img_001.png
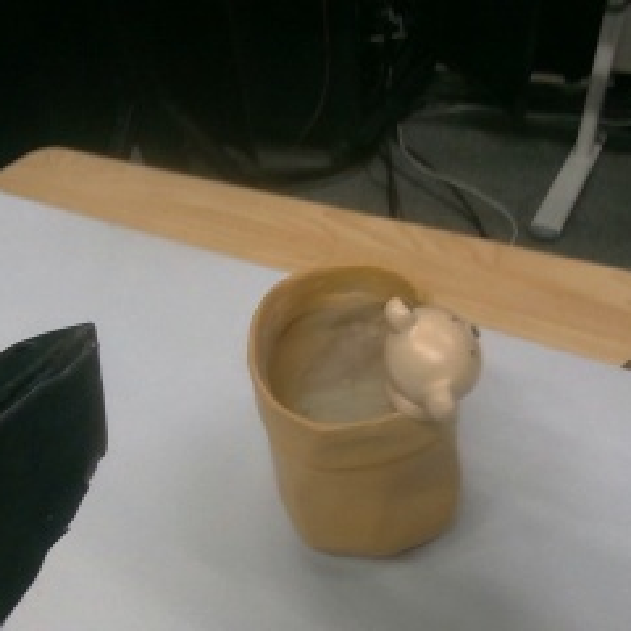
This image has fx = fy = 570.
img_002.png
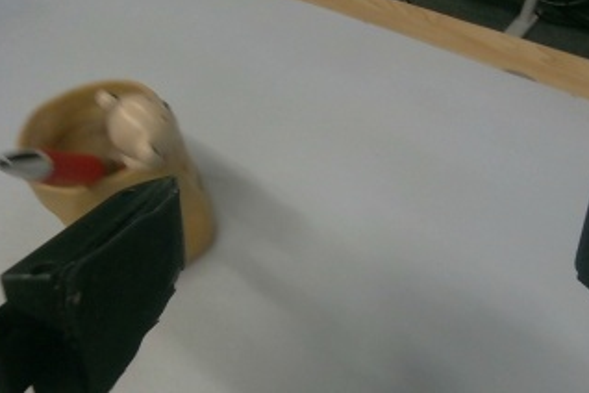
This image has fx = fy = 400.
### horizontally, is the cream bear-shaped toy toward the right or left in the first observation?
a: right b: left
a

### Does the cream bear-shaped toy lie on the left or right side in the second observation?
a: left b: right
a

